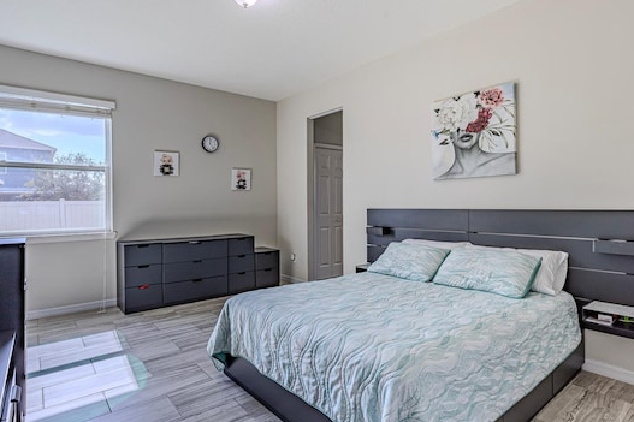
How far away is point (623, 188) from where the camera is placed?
254 cm

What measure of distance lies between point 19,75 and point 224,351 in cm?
353

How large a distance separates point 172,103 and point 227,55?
1222 millimetres

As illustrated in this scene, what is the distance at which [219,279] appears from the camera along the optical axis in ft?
15.2

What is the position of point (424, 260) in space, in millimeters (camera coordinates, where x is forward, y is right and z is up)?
(3067, 876, -403)

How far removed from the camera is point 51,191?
384 cm

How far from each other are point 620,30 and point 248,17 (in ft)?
8.91

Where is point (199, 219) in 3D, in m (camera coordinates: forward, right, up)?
(4.93, -1.61, -0.11)

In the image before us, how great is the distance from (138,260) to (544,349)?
3795 millimetres

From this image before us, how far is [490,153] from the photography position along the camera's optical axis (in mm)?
3174

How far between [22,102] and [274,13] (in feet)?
9.19

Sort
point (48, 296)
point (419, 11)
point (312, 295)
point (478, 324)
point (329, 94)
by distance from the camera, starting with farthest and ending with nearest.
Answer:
point (329, 94)
point (48, 296)
point (419, 11)
point (312, 295)
point (478, 324)

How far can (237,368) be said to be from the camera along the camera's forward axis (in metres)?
2.48

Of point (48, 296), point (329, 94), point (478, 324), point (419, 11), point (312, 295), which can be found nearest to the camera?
point (478, 324)

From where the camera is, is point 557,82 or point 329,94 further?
point 329,94

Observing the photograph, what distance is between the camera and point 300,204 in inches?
209

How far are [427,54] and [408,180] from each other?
1257 millimetres

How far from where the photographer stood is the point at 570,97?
2744 mm

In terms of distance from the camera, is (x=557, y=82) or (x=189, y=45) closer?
(x=557, y=82)

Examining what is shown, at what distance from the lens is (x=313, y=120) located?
17.3ft

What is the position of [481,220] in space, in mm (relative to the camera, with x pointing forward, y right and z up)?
(3216, 1413, -79)

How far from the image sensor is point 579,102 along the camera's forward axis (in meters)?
2.71

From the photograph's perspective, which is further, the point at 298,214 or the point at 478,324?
the point at 298,214
